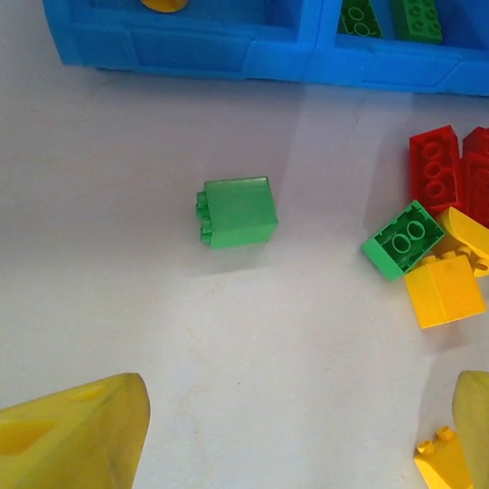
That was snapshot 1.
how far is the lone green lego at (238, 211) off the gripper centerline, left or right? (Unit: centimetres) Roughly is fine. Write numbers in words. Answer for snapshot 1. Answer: three centimetres left
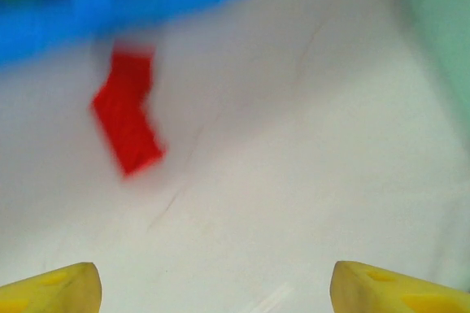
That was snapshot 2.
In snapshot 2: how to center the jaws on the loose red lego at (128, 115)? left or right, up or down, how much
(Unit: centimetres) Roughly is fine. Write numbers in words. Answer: six centimetres left / zero centimetres up
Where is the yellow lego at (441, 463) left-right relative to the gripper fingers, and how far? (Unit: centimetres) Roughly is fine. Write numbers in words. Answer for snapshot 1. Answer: eight centimetres right
